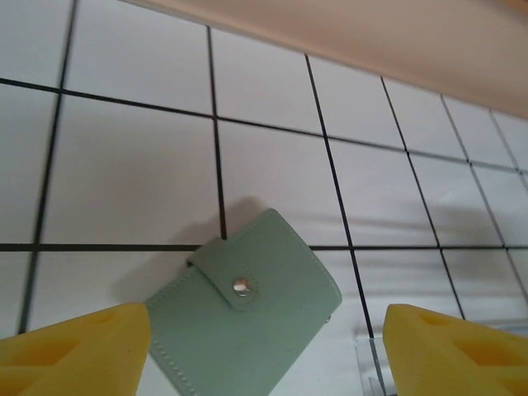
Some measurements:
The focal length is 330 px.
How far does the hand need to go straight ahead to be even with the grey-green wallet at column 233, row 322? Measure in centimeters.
The grey-green wallet at column 233, row 322: 6.1 centimeters.
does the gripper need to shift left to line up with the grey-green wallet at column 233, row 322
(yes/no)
yes
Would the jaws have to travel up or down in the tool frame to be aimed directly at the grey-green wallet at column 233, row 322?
Shift down.
